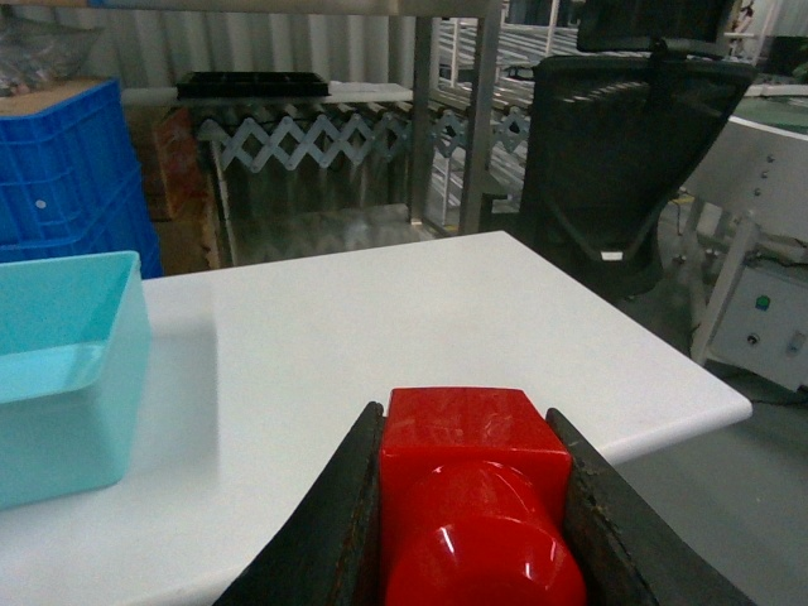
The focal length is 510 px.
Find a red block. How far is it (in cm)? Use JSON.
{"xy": [470, 494], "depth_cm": 7.3}
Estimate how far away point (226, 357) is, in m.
0.549
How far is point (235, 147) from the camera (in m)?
1.547
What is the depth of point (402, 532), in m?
0.075
